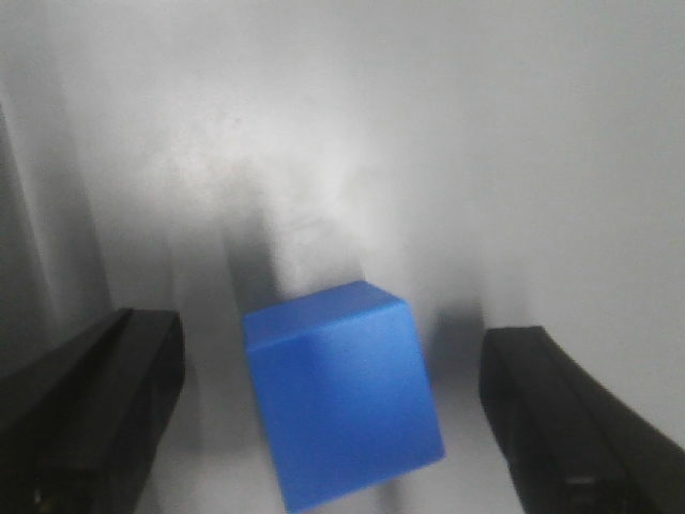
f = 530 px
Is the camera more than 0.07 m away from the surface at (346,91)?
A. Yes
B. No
A
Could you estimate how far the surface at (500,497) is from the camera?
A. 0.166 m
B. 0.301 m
A
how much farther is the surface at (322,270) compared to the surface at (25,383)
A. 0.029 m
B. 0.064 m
B
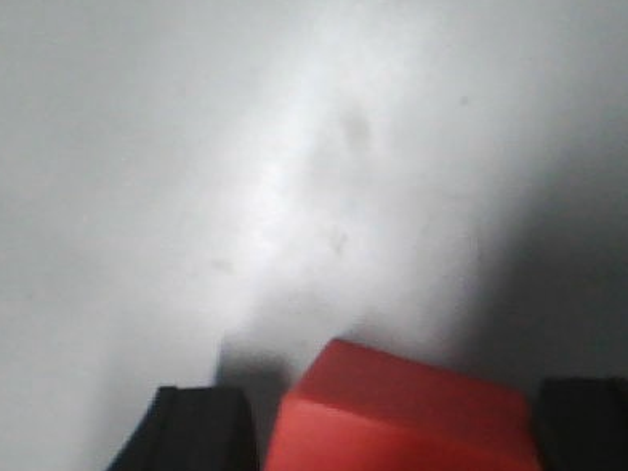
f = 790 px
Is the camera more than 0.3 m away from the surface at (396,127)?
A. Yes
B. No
B
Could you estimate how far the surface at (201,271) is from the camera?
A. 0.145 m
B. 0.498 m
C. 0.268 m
A
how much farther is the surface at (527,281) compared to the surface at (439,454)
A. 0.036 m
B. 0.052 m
A
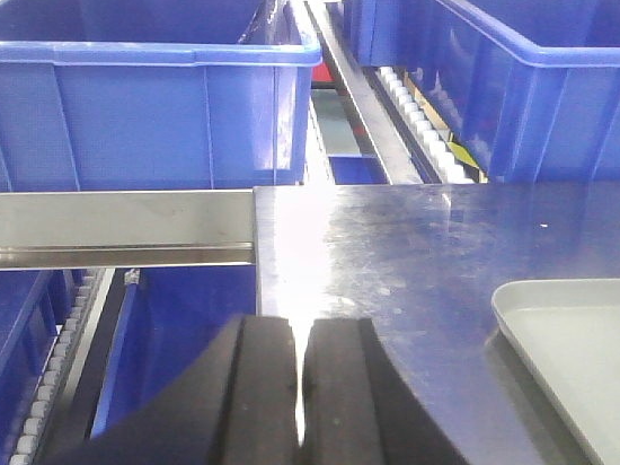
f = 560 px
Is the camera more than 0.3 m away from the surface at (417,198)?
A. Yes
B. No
A
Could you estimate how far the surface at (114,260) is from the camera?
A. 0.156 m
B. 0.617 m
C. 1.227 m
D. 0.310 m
B
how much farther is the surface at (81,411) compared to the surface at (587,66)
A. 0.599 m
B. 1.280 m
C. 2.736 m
A
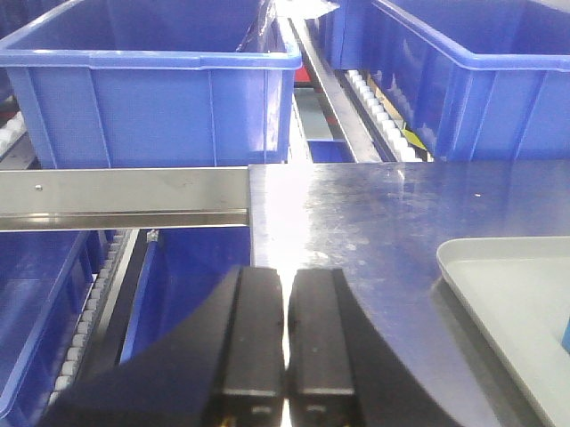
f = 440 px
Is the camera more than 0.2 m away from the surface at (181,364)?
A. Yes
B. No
B
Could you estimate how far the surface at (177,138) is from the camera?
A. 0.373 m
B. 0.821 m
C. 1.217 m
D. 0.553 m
D
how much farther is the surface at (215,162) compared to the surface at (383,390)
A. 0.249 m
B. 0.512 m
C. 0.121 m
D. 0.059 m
B
